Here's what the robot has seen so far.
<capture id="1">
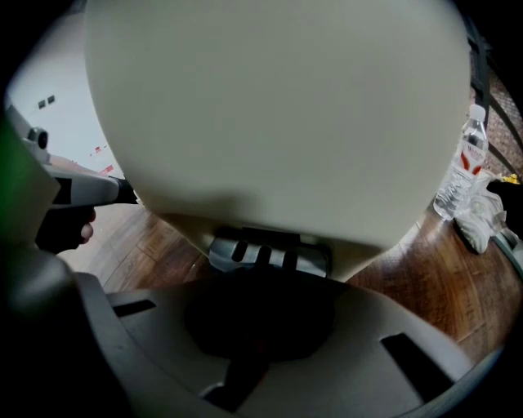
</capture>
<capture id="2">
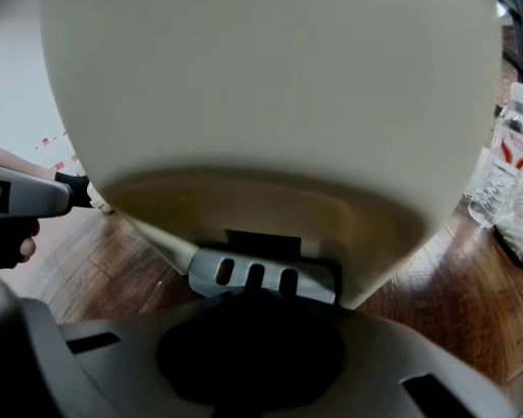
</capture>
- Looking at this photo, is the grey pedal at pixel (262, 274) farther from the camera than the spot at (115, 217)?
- No
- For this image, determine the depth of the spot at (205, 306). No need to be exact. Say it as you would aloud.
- Three inches
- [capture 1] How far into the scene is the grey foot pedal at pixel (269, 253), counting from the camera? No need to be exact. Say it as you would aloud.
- Four inches
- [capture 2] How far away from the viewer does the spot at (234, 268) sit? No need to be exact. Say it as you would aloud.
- Four inches
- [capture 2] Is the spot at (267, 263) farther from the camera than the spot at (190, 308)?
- Yes
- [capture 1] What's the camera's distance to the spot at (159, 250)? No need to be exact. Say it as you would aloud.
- Six inches
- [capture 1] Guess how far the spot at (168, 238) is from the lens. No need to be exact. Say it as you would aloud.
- Seven inches
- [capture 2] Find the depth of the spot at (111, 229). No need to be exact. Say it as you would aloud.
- Eight inches
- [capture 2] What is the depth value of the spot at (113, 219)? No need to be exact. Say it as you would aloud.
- Nine inches
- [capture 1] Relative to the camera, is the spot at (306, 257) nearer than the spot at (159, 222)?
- Yes
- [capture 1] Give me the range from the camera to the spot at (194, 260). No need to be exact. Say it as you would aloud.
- Six inches
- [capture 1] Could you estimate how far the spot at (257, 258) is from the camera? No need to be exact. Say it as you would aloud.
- Four inches
